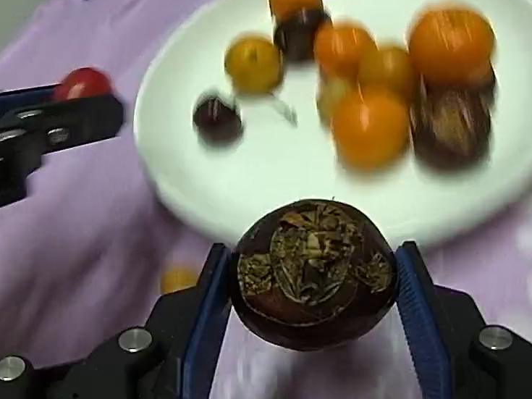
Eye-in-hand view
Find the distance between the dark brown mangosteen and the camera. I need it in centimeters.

10.2 centimeters

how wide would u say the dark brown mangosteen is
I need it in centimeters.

4.3 centimeters

